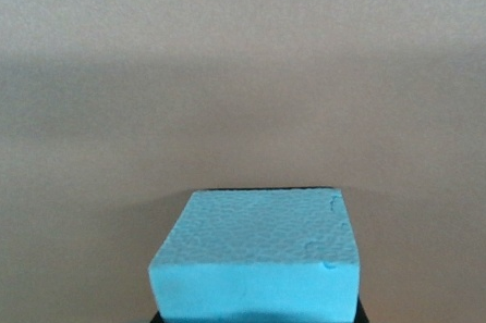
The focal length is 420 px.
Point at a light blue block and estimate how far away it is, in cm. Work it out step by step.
Position in the image: (254, 271)
Edge pixels: (157, 303), (356, 299)
Span in pixels = √((356 - 157)² + (303 - 299)²) = 199 px
True span ≈ 5.7 cm
Depth = focal length · true span / span in pixels = 420 · 5.7 / 199 = 12.0 cm
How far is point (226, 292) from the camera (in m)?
0.119
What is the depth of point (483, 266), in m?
0.184
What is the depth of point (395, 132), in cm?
16.5
